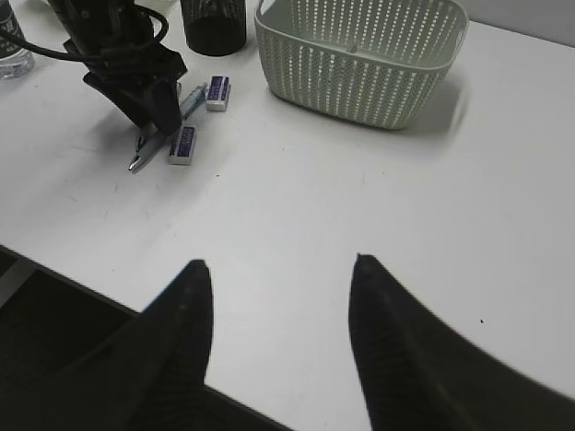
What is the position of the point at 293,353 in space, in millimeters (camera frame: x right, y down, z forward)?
(4, 103, 343)

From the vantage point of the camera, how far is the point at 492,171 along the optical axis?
1.488 feet

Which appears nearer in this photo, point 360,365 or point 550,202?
point 360,365

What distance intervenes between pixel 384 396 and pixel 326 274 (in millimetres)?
288

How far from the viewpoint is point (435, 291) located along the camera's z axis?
0.38m

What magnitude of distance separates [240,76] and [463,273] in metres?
0.33

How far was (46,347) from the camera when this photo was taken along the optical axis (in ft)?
3.61

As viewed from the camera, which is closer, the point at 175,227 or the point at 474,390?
the point at 474,390

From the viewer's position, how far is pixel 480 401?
63 millimetres

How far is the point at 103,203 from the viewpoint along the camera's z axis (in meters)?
0.42

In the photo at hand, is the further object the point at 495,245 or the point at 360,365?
the point at 495,245

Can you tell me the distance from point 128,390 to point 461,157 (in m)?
0.45

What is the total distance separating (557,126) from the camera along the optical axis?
1.622ft

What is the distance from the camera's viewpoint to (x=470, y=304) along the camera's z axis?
37.0cm

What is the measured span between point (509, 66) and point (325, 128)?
10.12 inches

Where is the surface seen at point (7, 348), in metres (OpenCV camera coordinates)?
(-0.664, 0.316, 1.097)

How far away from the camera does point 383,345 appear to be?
93 millimetres
